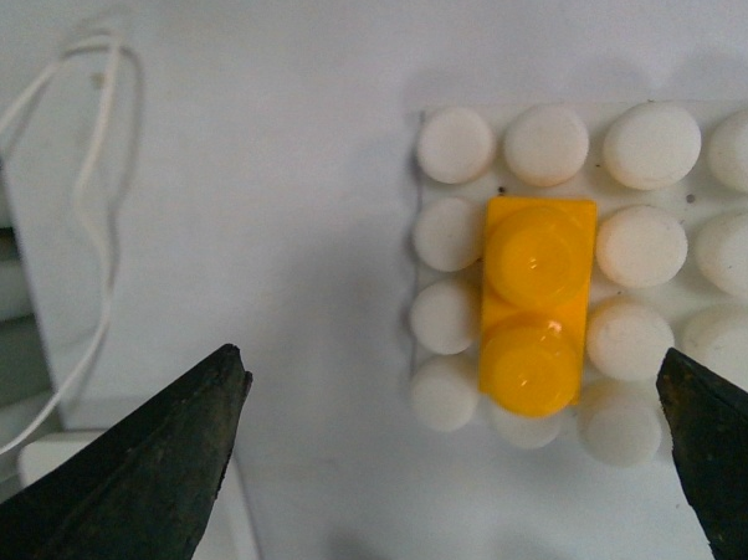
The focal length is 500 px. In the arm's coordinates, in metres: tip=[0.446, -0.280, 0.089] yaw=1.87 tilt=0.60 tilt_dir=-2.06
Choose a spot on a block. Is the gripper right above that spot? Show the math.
Block: pixel (534, 304)
Spot straight below the gripper: (501, 321)
Error right in the picture ≈ 0.010 m
Error up in the picture ≈ 0.006 m
Picture right, in the arm's axes = (cos(yaw), sin(yaw)) = (cos(1.87), sin(1.87)) = (-0.295, 0.956)
Picture up, in the arm's axes = (-sin(yaw), cos(yaw)) = (-0.956, -0.295)
Move = error right * picture right + error up * picture up = 0.010 * (-0.295, 0.956) + 0.006 * (-0.956, -0.295) = (-0.009, 0.008) m
Target = tip + move = (0.446, -0.280) + (-0.009, 0.008) = (0.437, -0.272) m
Distance to move = sqrt((-0.009)^2 + 0.008^2) = 0.012 m
Lined up (within 0.02 m)? 0.012 < 0.02, so yes
